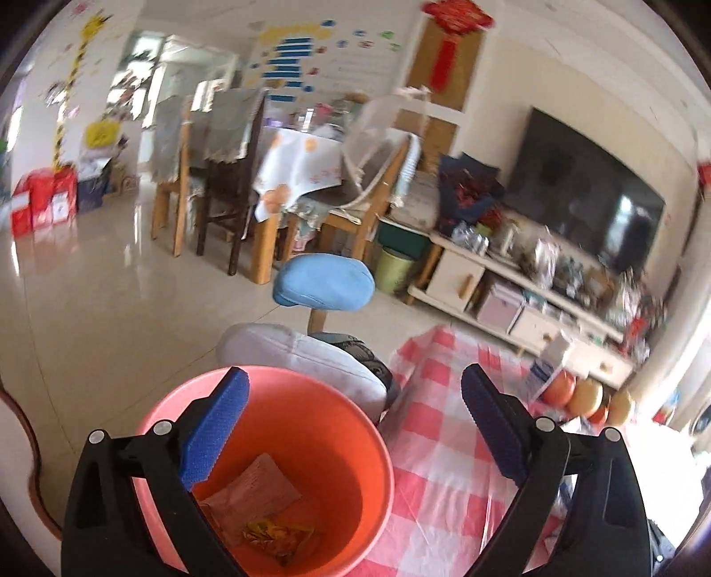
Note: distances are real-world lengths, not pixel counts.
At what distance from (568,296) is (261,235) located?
1.72m

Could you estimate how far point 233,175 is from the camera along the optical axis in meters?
1.11

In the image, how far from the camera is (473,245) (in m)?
1.33

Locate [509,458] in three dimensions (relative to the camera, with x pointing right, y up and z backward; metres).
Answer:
(0.047, -0.051, -0.064)

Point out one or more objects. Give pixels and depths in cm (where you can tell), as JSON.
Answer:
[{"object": "crumpled pale paper wrapper", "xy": [256, 486], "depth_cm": 24.9}, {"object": "yellow wrapper", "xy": [278, 535]}]

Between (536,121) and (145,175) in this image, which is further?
(145,175)

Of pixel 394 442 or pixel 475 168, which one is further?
pixel 475 168

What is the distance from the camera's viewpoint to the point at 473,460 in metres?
0.27

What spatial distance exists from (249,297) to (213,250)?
0.55 metres

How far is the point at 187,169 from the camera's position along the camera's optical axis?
3.684ft

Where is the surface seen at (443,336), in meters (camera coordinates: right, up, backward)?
(0.170, -0.084, -0.520)

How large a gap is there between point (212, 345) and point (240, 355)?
663 millimetres

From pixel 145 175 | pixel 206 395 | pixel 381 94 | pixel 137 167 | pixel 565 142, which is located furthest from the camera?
pixel 145 175

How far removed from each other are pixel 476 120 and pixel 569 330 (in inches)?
54.56

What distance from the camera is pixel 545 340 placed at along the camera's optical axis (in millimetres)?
1306

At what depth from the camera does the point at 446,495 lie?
0.22 metres

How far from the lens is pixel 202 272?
1281mm

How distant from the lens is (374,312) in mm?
1439
